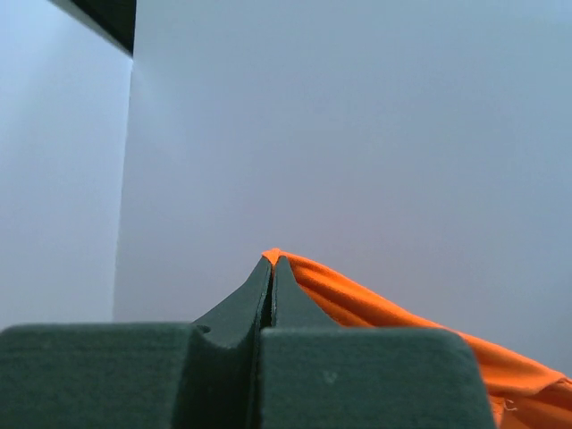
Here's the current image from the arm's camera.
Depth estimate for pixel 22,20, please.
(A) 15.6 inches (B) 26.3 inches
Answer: A
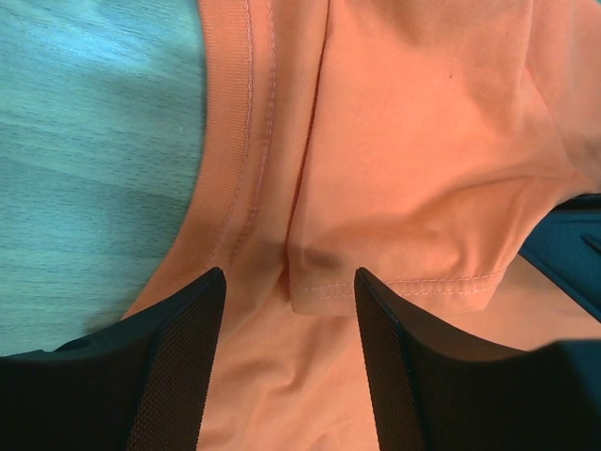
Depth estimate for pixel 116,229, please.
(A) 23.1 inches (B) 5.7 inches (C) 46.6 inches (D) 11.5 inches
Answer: B
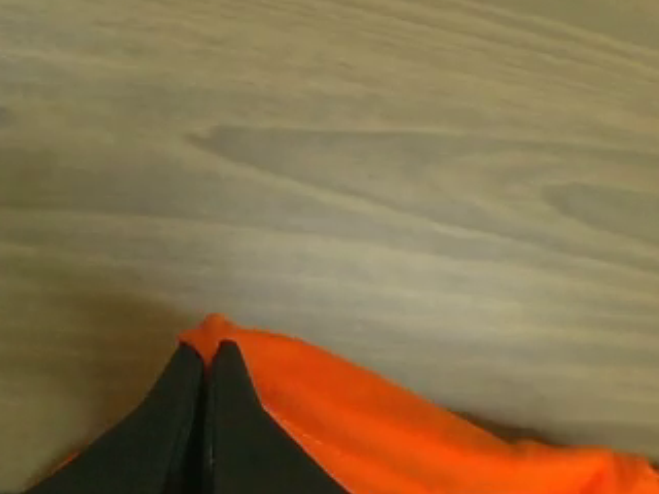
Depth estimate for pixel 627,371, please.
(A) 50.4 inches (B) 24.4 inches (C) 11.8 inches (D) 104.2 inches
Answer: C
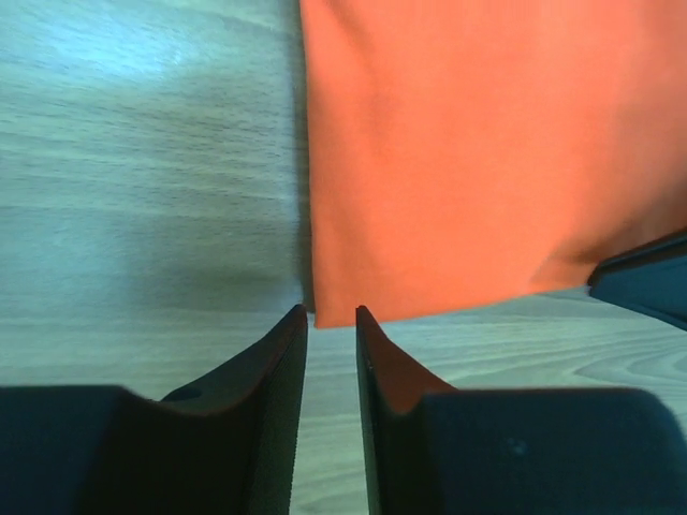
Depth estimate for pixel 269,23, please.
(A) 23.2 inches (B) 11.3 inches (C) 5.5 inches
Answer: C
